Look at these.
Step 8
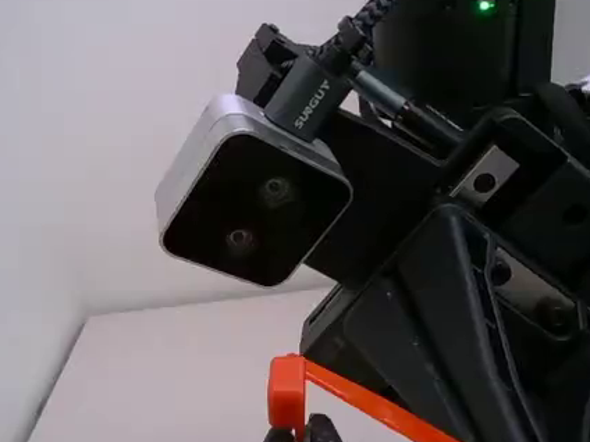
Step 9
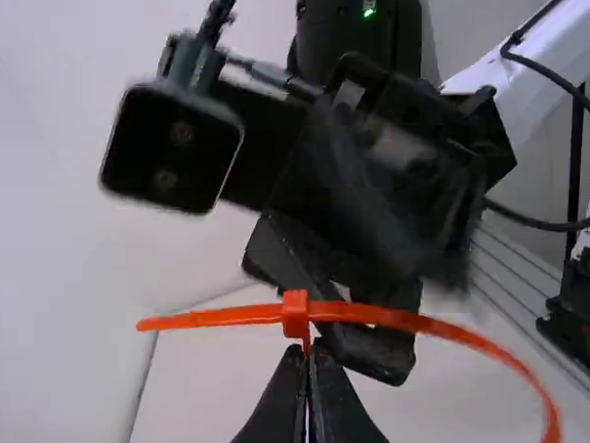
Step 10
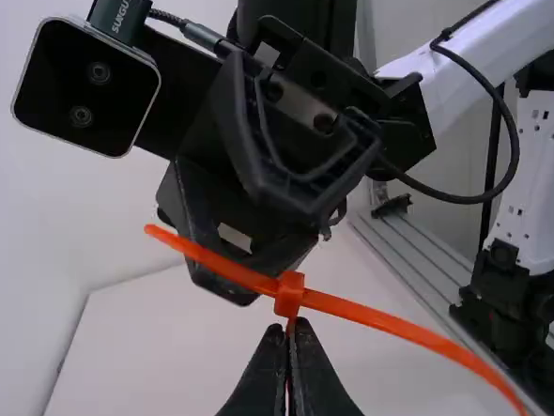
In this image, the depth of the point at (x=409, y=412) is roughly 19.0 inches.
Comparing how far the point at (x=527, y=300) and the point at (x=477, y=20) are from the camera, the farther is the point at (x=527, y=300).
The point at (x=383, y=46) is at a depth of 32.5 inches.
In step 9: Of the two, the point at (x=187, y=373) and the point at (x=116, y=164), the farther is the point at (x=187, y=373).
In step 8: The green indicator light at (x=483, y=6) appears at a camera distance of 8.1 inches.
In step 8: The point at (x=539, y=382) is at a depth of 5.7 inches.
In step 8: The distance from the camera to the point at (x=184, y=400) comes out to 29.2 inches.
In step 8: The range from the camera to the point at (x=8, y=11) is 31.2 inches.
